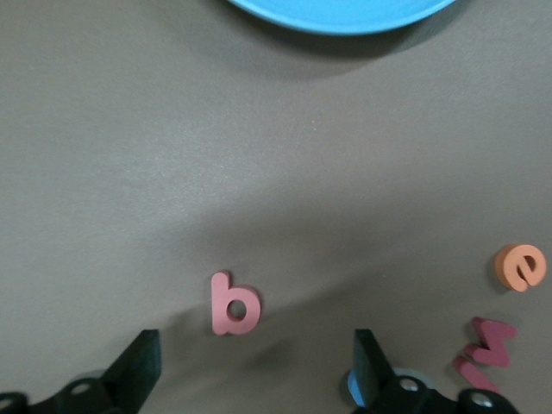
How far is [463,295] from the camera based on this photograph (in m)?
0.193

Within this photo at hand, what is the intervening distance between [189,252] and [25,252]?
0.279 feet

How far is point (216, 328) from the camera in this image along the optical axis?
17.8 centimetres

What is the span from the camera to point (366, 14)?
0.565 feet

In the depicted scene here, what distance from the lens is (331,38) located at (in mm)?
185

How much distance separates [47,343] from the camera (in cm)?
17.6

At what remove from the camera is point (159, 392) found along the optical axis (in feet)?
0.593

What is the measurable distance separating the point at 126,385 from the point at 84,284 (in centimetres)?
8.1

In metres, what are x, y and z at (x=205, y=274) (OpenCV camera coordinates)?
(-0.040, 0.035, 0.182)

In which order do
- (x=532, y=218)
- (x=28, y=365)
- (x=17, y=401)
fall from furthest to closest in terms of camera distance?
(x=532, y=218)
(x=28, y=365)
(x=17, y=401)

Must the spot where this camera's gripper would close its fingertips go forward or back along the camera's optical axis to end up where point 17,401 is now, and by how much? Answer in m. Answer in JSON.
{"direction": "back", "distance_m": 0.067}

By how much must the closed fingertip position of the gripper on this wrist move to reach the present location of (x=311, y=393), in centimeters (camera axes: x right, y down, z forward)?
(2.9, 4.1, 2.3)

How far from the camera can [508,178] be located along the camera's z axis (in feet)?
0.636

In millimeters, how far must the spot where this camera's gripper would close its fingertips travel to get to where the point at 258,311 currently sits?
17

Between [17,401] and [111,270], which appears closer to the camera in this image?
[17,401]

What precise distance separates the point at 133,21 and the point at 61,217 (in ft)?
0.364

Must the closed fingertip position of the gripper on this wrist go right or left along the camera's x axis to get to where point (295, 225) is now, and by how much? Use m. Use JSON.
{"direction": "right", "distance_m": 0.020}

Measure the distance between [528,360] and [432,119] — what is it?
0.503ft

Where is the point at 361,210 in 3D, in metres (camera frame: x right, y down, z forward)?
(0.047, 0.000, 0.188)

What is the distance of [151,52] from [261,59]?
5.9cm

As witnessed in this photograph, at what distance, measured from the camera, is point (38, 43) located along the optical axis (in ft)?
0.569

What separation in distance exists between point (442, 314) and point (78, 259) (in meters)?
0.205

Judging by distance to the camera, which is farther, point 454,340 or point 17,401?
point 454,340

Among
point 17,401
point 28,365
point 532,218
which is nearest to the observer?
point 17,401

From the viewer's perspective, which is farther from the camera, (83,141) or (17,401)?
(83,141)

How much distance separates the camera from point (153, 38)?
178mm

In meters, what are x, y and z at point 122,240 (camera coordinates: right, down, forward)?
(-0.083, 0.016, 0.178)
